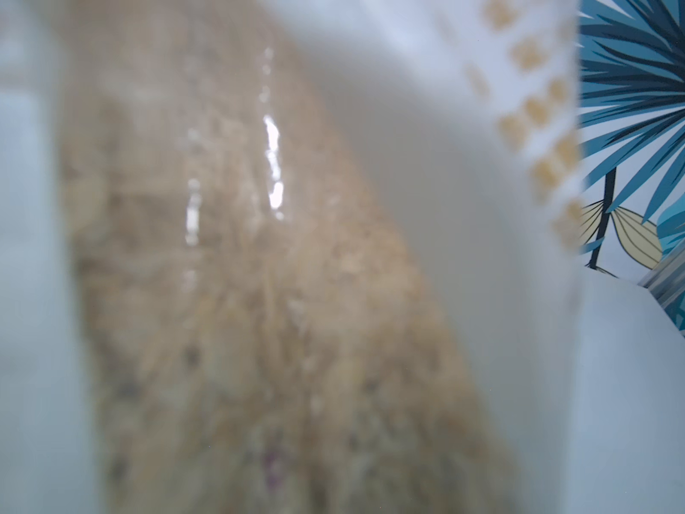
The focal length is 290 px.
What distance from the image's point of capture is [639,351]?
36.7 cm

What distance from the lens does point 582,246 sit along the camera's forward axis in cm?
52.3

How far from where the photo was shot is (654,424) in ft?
0.94

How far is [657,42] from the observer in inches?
14.84

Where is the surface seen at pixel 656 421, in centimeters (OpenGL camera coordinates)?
(32.0, -15.6, -29.1)

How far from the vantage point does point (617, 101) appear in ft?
1.37

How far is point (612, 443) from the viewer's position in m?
0.26

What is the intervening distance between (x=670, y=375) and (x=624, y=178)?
11.04 inches

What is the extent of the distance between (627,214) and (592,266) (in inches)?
3.97

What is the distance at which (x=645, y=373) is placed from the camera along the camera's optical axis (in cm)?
33.9

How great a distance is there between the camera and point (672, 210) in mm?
455

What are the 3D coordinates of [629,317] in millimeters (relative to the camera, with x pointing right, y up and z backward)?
(421, -83, -418)

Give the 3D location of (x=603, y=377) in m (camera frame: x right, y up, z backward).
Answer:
(0.293, -0.126, -0.321)

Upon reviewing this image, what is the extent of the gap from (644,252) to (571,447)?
17.20 inches

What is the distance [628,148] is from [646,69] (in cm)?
10.1

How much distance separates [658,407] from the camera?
1.003 ft

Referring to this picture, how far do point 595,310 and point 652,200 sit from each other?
8.34 inches
